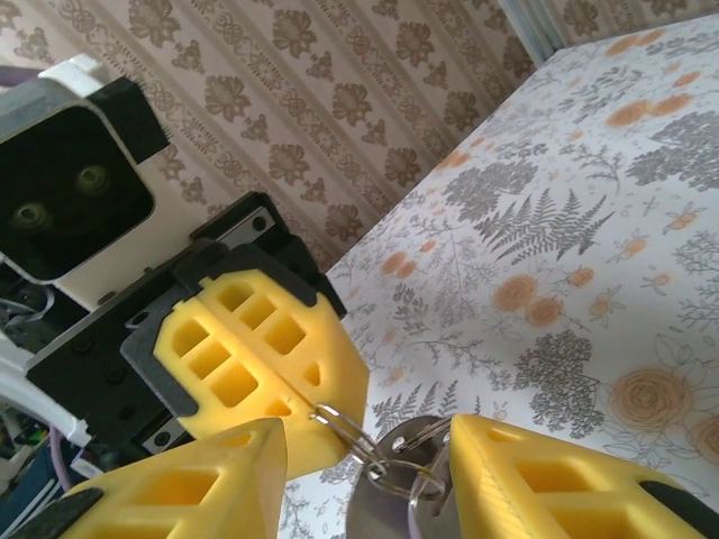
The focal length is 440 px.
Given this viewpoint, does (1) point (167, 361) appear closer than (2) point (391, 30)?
Yes

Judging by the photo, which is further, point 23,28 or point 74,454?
point 23,28

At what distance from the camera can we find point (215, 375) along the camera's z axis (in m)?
0.117

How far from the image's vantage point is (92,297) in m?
0.149

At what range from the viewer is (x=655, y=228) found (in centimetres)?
32.5

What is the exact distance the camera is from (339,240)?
77.8 centimetres

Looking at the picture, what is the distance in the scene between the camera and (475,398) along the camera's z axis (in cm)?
33.0

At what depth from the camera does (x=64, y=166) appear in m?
0.117

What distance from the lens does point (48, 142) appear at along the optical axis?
111 millimetres

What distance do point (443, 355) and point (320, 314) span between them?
0.924ft

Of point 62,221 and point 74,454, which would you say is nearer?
point 62,221

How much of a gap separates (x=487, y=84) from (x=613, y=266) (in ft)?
1.786

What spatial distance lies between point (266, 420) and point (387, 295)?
1.447ft

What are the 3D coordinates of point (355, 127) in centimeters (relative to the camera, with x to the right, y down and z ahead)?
(-1.2, -23.5, 72.7)

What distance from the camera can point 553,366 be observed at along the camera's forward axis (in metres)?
0.303

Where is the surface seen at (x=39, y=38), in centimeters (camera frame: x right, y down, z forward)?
(-43.2, -30.9, 58.1)

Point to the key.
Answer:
(387,501)

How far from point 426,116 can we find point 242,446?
29.50 inches

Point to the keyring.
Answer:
(347, 434)
